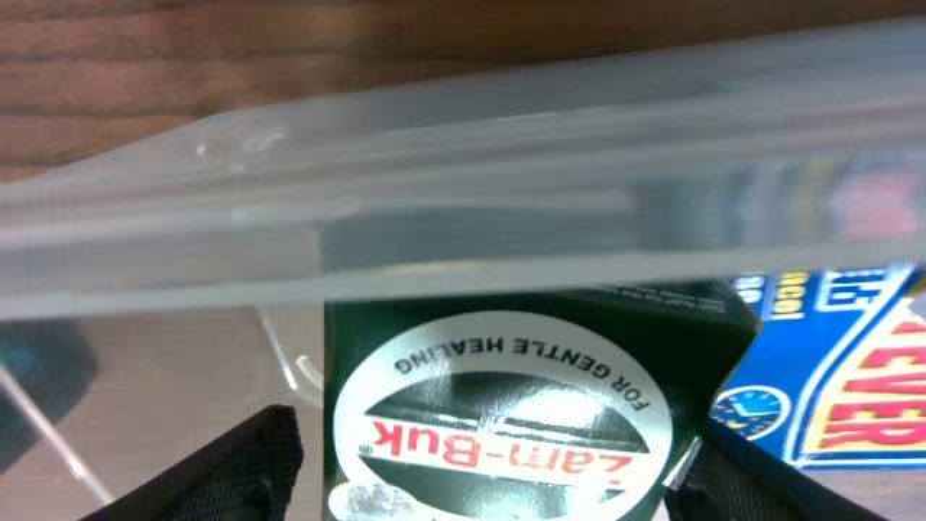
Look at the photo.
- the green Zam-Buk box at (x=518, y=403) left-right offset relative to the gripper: 0.9cm right.
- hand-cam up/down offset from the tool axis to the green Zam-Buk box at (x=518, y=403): 2.0cm up.
